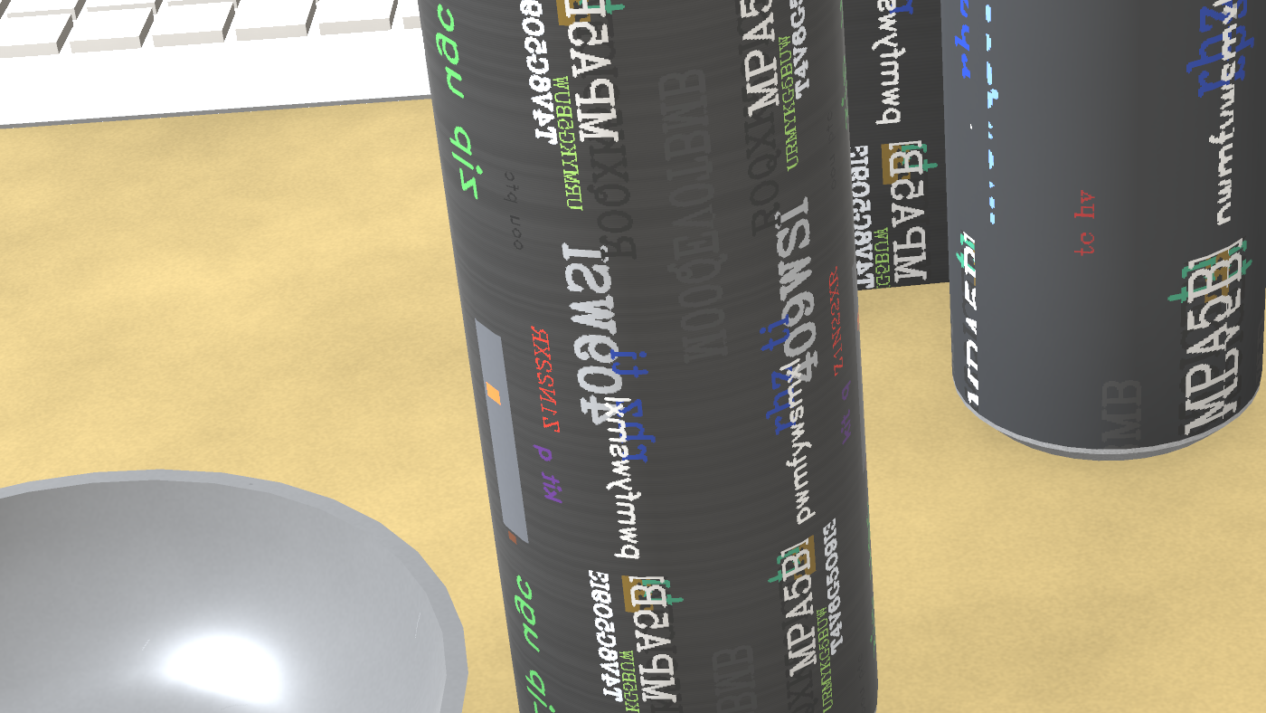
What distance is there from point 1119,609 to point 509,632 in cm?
9.7

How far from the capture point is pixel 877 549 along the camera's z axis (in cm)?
42.0

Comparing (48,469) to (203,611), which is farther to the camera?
(48,469)

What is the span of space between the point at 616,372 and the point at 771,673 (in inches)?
2.11

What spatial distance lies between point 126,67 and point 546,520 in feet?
0.888

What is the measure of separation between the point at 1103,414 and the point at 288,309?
0.544ft

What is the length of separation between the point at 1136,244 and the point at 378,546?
0.128 metres

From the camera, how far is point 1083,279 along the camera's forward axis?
0.414 meters

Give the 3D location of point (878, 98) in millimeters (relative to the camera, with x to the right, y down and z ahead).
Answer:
(45, -47, 471)

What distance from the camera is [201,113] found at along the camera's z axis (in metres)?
0.585

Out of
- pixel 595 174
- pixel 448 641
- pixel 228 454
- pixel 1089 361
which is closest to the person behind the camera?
pixel 595 174

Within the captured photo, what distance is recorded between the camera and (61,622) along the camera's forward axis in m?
0.402

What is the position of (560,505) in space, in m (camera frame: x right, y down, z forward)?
(-0.010, 0.020, 0.340)

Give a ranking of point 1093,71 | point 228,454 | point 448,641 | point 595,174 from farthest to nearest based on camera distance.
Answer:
point 228,454
point 1093,71
point 448,641
point 595,174

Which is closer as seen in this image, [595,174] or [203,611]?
[595,174]

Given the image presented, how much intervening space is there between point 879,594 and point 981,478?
3.6cm

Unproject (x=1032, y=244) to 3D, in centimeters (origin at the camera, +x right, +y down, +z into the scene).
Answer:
(6.4, -1.8, 41.5)

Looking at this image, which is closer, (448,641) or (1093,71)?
(448,641)

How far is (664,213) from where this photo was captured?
12.32 inches

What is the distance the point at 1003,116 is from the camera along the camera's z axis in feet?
1.335

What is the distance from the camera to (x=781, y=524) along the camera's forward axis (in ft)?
1.120

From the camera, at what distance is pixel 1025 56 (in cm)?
39.9

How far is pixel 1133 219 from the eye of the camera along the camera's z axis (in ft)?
1.336
